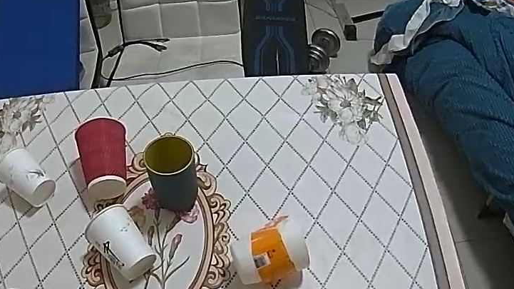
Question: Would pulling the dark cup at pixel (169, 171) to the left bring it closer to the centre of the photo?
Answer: No

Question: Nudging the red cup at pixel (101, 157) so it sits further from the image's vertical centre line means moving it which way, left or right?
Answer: Left

